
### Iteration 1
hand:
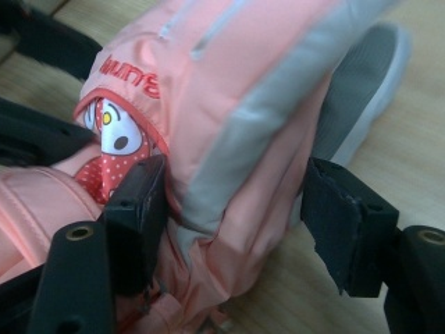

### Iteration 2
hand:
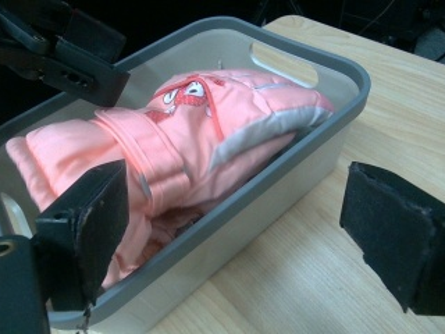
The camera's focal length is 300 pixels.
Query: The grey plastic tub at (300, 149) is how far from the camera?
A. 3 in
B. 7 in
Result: B
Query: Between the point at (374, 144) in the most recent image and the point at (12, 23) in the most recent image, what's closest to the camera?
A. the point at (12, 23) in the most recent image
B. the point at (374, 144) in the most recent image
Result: A
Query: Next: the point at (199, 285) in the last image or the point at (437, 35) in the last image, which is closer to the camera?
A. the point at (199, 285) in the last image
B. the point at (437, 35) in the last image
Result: A
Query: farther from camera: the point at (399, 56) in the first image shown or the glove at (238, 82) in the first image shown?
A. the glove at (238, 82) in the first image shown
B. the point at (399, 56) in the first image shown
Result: B
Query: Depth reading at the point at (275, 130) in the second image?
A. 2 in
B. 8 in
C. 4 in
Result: B
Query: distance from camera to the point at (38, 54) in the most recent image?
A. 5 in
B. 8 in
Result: A
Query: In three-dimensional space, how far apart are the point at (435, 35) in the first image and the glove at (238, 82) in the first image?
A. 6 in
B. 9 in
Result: A
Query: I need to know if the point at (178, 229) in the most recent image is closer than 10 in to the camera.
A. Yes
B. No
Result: A
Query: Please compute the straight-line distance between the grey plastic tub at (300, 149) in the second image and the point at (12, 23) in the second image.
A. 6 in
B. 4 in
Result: A
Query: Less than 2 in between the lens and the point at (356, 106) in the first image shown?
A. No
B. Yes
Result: A
